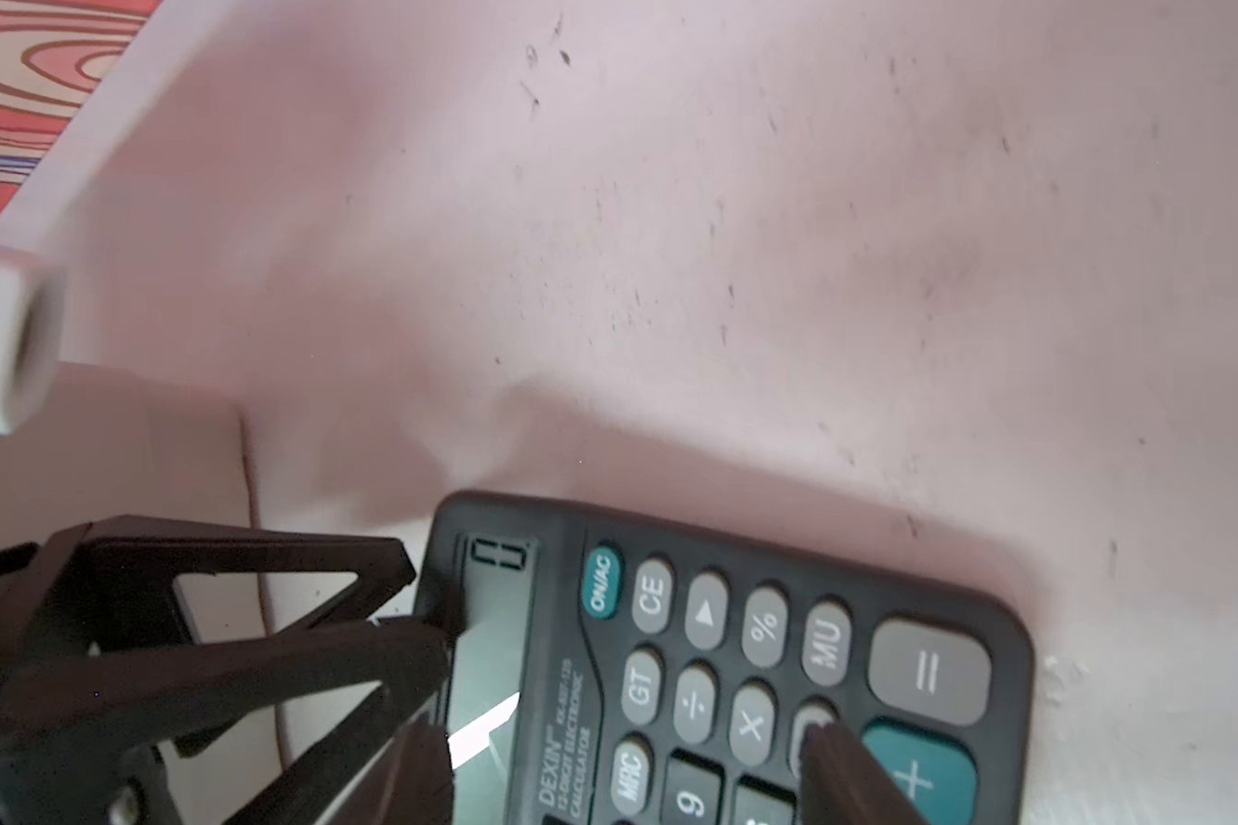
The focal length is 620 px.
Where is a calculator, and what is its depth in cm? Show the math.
Position in the image: (658, 648)
Endpoints: (445, 722), (1023, 766)
Span in pixels = √((1023 − 445)² + (766 − 722)²) = 580 px
True span ≈ 15.2 cm
Distance = focal length × true span / span in pixels = 620 × 15.2 / 580 = 16.2 cm
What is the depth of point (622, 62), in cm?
19.5
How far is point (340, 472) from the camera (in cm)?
26.0
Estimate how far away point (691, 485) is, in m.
0.180
